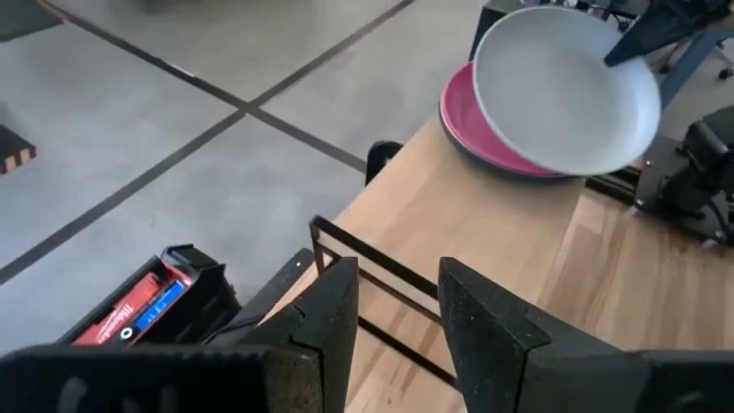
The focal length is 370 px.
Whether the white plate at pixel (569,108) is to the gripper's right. Yep
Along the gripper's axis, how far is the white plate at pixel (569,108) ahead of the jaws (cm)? 31.3 cm
